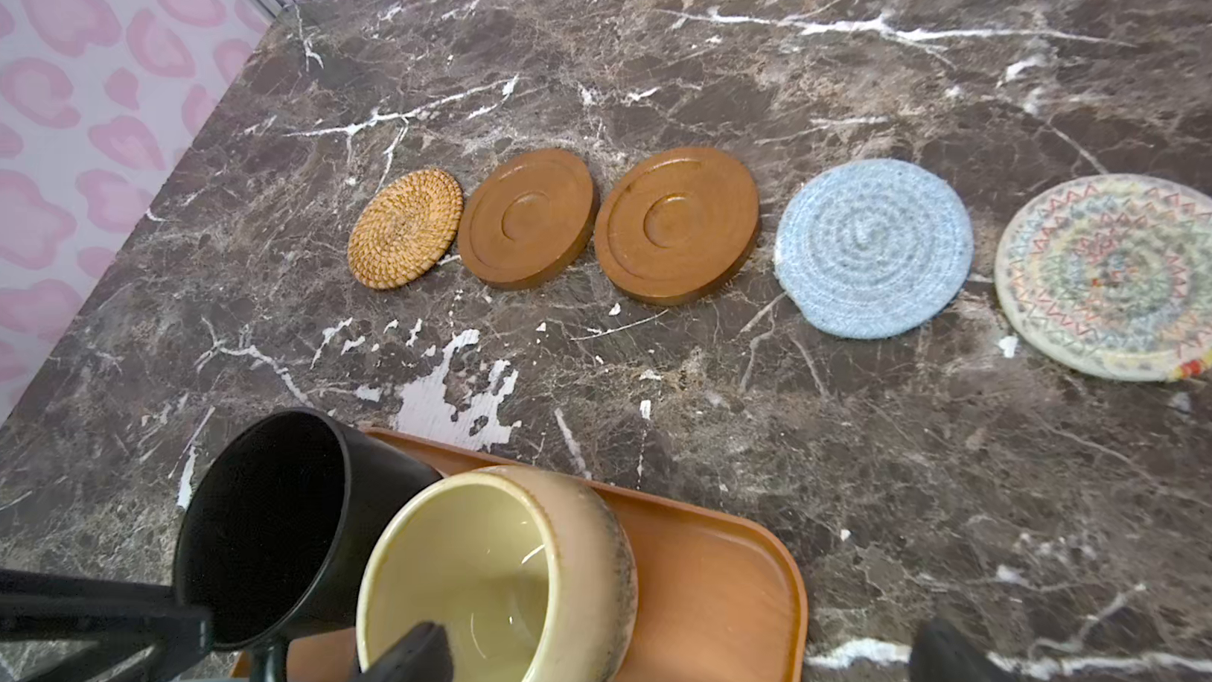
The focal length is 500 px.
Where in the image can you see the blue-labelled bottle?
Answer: Blue-labelled bottle not visible.
Point to a wooden coaster.
Answer: (x=527, y=220)
Find the beige knitted coaster and give the pixel.
Answer: (x=1134, y=276)
Point to the rattan coaster, then give the depth in cm.
Answer: (x=406, y=228), 40.1 cm
Where in the image can you see a blue knitted coaster?
Answer: (x=873, y=249)
